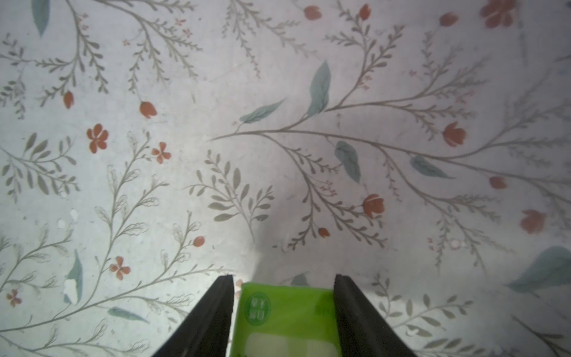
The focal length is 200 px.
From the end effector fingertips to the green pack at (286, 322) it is 13 millimeters.
